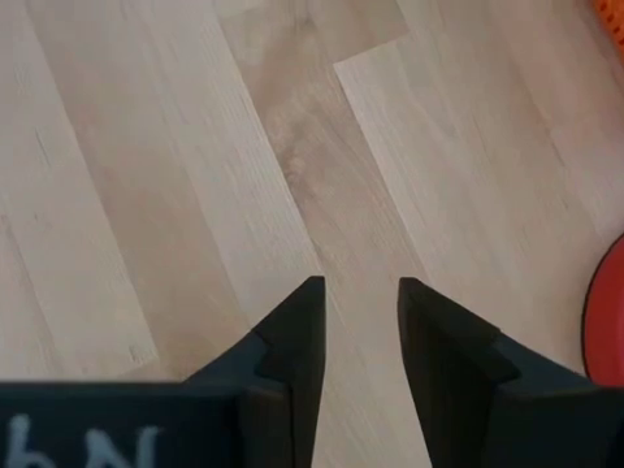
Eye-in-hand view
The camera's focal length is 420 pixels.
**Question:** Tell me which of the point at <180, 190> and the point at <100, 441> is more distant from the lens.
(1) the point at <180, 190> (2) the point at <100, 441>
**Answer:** 1

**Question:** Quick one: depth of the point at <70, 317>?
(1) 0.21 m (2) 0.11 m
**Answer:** 1

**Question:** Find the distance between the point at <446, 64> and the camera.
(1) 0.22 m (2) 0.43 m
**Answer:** 1

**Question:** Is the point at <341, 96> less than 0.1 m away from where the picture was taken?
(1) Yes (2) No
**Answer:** 2

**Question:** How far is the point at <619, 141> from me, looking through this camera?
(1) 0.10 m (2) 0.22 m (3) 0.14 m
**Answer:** 2

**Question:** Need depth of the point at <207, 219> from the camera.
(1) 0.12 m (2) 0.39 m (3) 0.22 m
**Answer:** 3

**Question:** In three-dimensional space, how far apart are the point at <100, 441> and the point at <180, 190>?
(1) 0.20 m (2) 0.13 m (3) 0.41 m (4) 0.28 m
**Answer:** 1

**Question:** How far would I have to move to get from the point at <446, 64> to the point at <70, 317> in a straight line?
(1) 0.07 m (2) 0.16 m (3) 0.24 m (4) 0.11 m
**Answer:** 3

